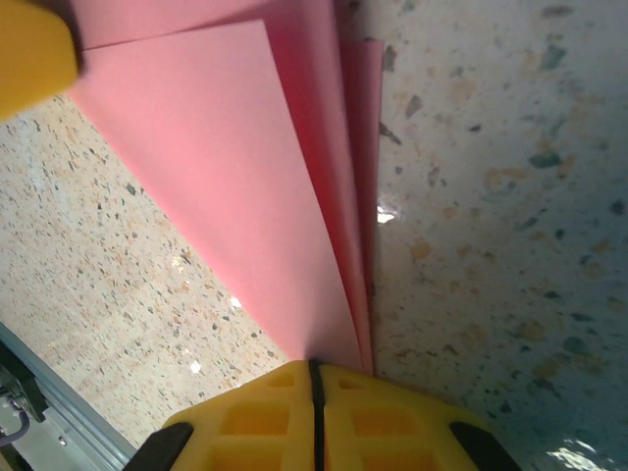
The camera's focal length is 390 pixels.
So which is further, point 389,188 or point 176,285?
It would be point 176,285.
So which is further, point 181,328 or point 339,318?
It would be point 181,328.
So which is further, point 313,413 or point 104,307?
It would be point 104,307.
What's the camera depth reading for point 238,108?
It's 6.9 centimeters away.
